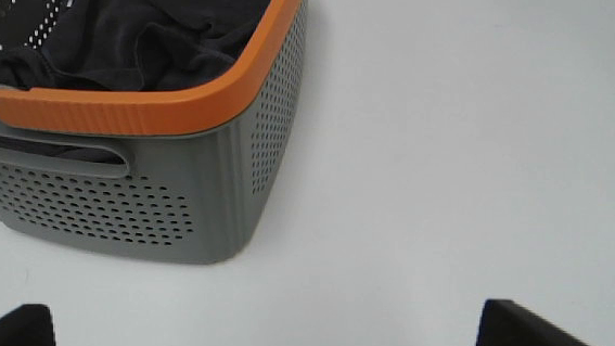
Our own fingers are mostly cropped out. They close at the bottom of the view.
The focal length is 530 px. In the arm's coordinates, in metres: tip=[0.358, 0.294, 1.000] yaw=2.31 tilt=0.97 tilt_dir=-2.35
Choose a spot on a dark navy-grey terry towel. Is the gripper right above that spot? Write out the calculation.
Dark navy-grey terry towel: at (154, 28)
Where the gripper would land: below the picture
Offset right in the picture ≈ -0.106 m
Offset up in the picture ≈ 0.342 m
Picture right, in the arm's axes = (cos(yaw), sin(yaw)) = (cos(2.31), sin(2.31)) = (-0.674, 0.739)
Picture up, in the arm's axes = (-sin(yaw), cos(yaw)) = (-0.739, -0.674)
Move = offset right × picture right + offset up × picture up = -0.106 × (-0.674, 0.739) + 0.342 × (-0.739, -0.674) = (-0.181, -0.309) m
New position = tip + move = (0.358, 0.294) + (-0.181, -0.309) = (0.177, -0.015) m
Length of the move = √((-0.181)² + (-0.309)²) = 0.358 m
Lined up (within 0.02 m)? 0.358 ≥ 0.02, so no
